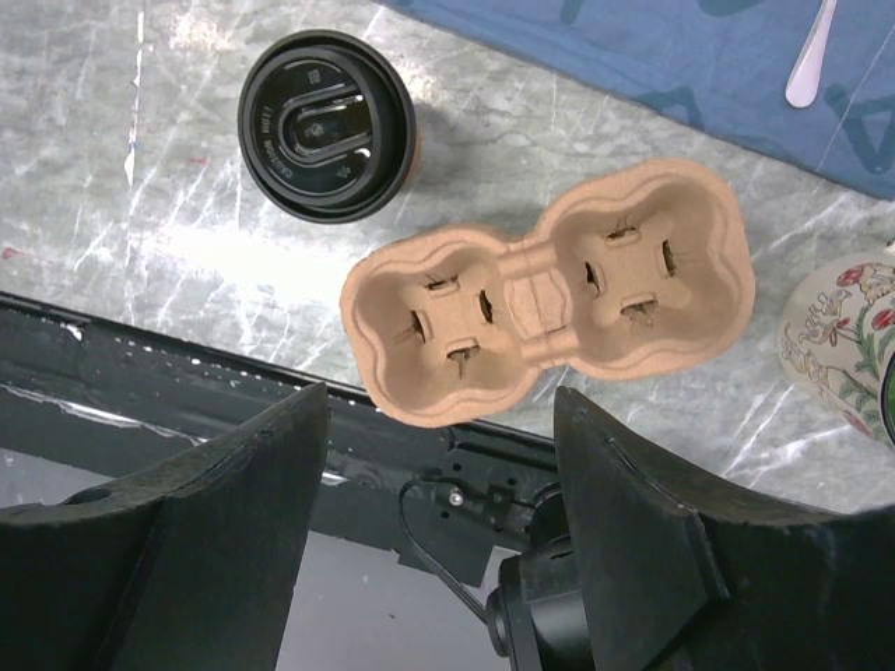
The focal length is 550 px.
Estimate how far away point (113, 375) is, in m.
0.417
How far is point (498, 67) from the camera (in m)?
0.335
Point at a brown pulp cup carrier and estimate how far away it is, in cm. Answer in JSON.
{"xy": [629, 283], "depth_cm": 32.3}
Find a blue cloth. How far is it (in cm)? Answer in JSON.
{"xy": [706, 62], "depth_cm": 31.8}
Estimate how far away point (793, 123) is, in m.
0.321
